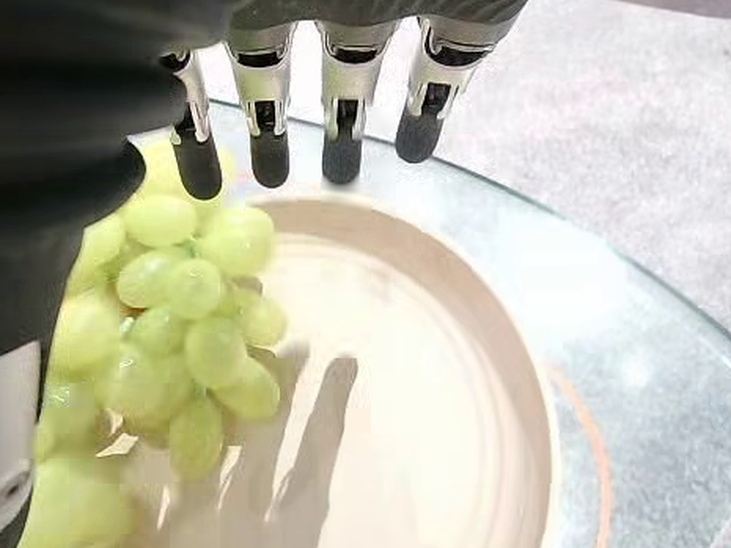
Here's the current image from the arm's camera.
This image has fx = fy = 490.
- the point at <224, 25> distance from viewpoint: 70 mm
- camera range to the point at <576, 55>: 873 mm
- camera-to-point at <46, 514> distance: 106 mm
- measured depth of the point at <14, 372>: 57 mm
- depth at the point at <510, 484>: 174 mm
- depth to the point at <224, 518>: 136 mm
- real distance the point at <510, 484> to the point at <224, 25>: 163 mm
